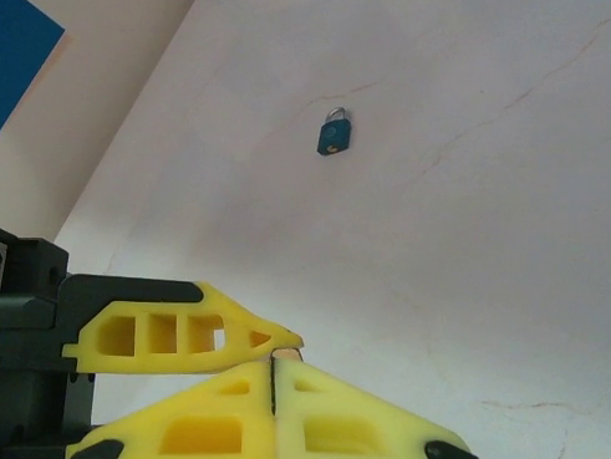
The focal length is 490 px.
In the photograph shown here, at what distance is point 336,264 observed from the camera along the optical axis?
331mm

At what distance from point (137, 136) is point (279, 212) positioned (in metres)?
0.365

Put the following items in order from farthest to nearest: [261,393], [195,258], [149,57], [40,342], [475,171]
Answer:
[149,57] > [195,258] > [475,171] > [40,342] > [261,393]

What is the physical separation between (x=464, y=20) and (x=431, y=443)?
14.40 inches

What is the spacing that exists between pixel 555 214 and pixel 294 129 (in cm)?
23.8

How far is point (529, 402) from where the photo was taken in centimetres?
22.5

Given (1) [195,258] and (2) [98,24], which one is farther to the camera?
(2) [98,24]

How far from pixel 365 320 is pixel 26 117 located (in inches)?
24.11

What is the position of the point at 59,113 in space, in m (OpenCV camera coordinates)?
(-0.368, -0.173, 0.695)

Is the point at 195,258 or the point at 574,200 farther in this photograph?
the point at 195,258

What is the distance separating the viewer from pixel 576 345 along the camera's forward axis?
22.5 cm

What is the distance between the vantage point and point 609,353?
0.709 ft

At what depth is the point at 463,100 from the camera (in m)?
0.330

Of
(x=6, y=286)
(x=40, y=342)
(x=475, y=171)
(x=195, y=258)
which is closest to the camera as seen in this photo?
(x=40, y=342)

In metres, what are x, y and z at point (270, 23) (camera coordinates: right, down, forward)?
(-0.041, -0.244, 0.565)

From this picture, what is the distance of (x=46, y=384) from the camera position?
14.7 centimetres

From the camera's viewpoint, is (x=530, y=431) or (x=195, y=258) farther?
(x=195, y=258)

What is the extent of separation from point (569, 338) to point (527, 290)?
0.029 m

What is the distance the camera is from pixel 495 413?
231 millimetres

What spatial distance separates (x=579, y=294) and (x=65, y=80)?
2.349ft

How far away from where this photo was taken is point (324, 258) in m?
0.340

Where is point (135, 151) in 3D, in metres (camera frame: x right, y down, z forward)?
(-0.230, -0.106, 0.640)

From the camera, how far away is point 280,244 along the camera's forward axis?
1.226ft
